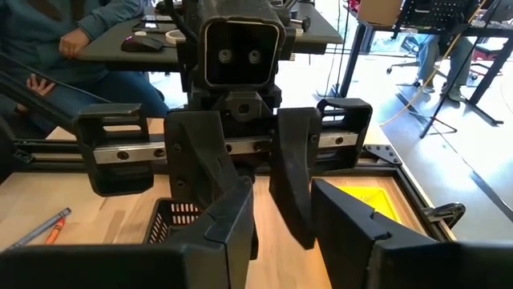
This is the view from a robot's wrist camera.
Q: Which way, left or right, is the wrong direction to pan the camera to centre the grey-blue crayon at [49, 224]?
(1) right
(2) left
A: (1)
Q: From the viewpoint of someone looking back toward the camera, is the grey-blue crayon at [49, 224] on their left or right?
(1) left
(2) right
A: (2)
